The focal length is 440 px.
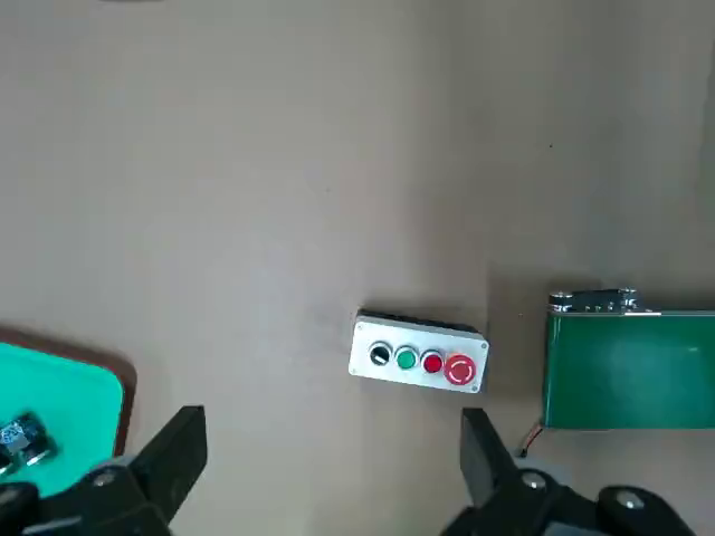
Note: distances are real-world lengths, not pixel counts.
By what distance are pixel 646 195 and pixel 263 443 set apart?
64.1 cm

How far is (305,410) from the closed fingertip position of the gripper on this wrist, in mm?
503

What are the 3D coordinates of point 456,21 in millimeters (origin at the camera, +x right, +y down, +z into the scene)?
(123, -321, 547)

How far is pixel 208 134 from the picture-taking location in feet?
1.878

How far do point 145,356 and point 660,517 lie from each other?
655mm

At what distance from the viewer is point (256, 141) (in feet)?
1.879

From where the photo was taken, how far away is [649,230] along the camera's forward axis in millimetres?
584

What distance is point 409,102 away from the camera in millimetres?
563

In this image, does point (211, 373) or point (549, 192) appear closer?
point (549, 192)

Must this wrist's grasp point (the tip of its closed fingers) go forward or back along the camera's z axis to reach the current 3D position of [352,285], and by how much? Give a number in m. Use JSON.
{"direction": "forward", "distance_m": 0.446}

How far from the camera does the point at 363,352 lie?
54.6 cm

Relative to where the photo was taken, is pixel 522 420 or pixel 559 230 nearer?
pixel 559 230

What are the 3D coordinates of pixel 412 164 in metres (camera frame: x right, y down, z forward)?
(0.071, -0.145, 0.575)

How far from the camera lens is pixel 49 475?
2.112 feet

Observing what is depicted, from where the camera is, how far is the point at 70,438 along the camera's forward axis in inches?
24.96

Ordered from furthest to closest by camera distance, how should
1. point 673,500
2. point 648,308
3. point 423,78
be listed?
point 673,500 > point 648,308 > point 423,78

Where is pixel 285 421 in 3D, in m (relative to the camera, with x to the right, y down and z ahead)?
(-0.108, 0.216, 0.635)

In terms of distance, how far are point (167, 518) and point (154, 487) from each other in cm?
1.2

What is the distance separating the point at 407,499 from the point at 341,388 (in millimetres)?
204

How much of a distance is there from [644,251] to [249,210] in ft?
1.777

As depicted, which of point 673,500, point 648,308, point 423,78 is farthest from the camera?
point 673,500

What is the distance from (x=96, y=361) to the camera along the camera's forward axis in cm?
62.4

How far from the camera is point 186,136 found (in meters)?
0.573

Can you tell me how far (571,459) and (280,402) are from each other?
438 mm

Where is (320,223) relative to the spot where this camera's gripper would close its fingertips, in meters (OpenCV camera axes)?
(-0.045, -0.119, 0.433)

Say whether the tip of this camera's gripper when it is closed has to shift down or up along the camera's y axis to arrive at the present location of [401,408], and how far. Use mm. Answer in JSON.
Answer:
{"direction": "down", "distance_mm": 144}
